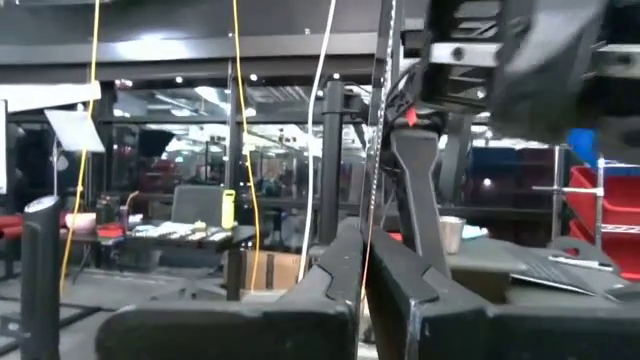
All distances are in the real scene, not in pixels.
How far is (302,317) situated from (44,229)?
2007 millimetres

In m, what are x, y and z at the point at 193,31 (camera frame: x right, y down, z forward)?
(-1.268, -1.486, 3.148)

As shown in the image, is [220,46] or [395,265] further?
[220,46]

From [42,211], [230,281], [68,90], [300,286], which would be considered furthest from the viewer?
[68,90]

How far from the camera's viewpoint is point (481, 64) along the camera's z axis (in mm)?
153

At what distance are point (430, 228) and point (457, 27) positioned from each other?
0.966 feet

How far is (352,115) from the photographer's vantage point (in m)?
0.784

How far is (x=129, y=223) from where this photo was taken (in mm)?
2089

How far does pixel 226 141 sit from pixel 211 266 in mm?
1347

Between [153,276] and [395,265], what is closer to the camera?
[395,265]

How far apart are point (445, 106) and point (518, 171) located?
134.86 inches

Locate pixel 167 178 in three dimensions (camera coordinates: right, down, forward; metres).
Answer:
(-1.749, -0.053, 3.629)

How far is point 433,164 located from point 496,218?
3.095 metres

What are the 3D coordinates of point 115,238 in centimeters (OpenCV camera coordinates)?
(-113.4, 30.2, 175.5)

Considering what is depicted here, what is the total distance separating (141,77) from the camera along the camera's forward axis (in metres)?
3.321

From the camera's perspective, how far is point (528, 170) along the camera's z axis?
3073 mm

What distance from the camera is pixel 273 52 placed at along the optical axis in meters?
3.016

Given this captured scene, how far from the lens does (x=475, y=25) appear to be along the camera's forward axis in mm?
156

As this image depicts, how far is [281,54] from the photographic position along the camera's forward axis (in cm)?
300.4

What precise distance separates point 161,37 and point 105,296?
2500 mm

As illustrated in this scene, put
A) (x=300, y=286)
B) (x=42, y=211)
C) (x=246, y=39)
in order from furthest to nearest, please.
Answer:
(x=246, y=39) > (x=42, y=211) > (x=300, y=286)

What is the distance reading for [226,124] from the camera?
3504 millimetres

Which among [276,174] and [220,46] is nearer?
[220,46]
